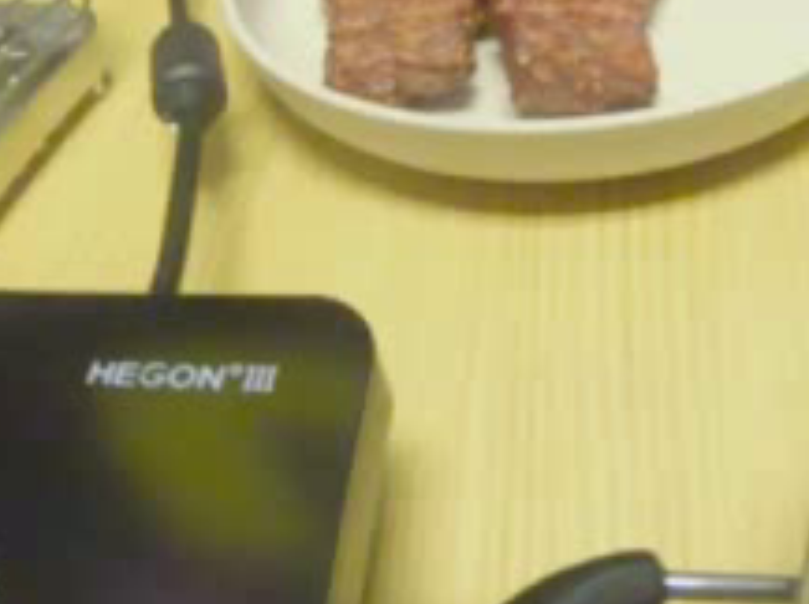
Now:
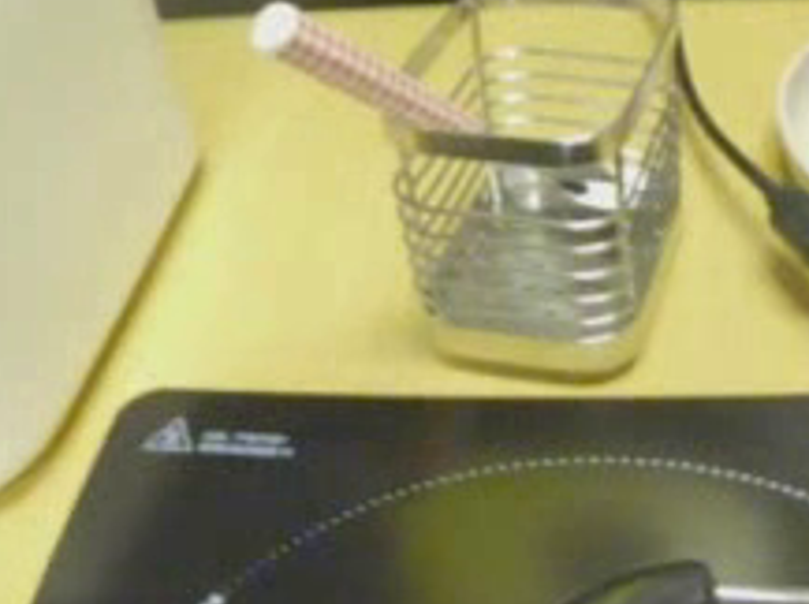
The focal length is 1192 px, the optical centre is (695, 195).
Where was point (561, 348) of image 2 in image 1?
out of view
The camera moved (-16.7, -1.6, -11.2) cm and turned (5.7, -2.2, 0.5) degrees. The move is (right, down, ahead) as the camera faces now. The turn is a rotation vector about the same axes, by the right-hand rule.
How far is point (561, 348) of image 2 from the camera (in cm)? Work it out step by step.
In image 1: out of view, so can't triangulate
Depth by eye ≈ 39.1 cm
